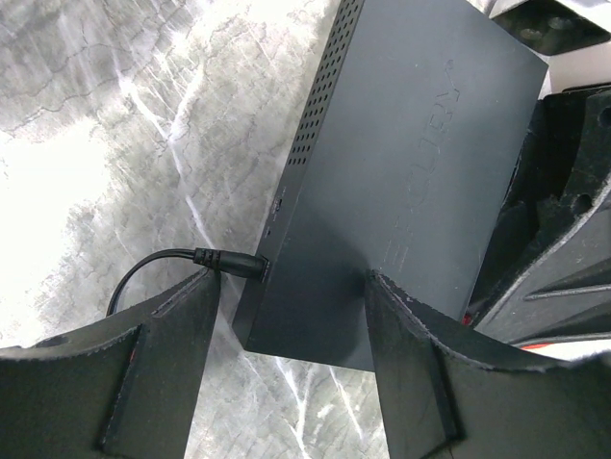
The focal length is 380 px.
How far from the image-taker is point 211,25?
0.14m

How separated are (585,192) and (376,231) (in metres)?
0.08

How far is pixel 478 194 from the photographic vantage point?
167 mm

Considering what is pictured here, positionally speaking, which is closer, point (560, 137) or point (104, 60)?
point (104, 60)

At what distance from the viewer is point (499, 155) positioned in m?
0.17

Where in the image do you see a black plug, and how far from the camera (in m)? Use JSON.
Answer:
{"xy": [232, 260], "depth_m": 0.144}

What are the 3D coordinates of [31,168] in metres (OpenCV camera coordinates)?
(-0.092, -0.020, 0.124)

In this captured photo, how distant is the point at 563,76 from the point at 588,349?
0.631ft

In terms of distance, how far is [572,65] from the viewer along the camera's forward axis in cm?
17.9

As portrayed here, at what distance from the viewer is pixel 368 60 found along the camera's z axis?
0.14 m

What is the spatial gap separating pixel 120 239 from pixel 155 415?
0.07m

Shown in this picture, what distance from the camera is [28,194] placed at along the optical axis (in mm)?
125

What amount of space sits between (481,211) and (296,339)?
100mm

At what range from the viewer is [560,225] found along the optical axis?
15.5 cm

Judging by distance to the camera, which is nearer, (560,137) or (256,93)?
(256,93)

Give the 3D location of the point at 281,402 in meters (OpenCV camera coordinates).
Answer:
(-0.011, 0.081, 0.175)

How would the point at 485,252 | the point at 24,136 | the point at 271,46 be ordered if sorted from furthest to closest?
the point at 485,252 > the point at 271,46 > the point at 24,136

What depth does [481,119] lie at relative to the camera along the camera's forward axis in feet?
0.53
